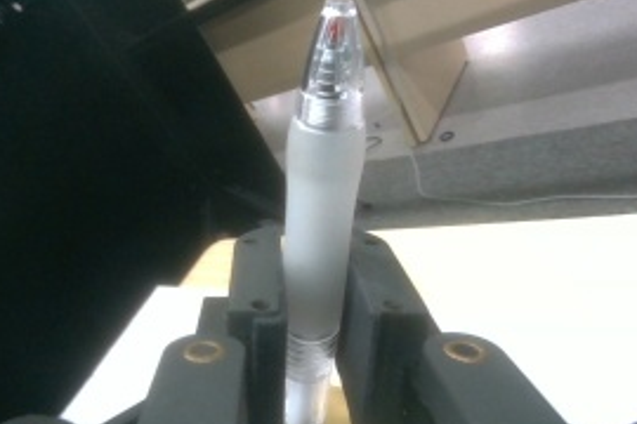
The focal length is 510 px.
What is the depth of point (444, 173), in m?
1.704
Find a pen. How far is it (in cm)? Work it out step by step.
Location: (326, 187)
Edge pixels: (283, 255), (347, 258)
Apparent size = √((347 − 283)² + (258 − 255)²) = 64 px
Actual size ≈ 1.0 cm
Depth = focal length × actual size / apparent size = 510 × 1.0 / 64 = 8.0 cm
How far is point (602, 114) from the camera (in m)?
1.440
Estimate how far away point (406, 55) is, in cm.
163.9
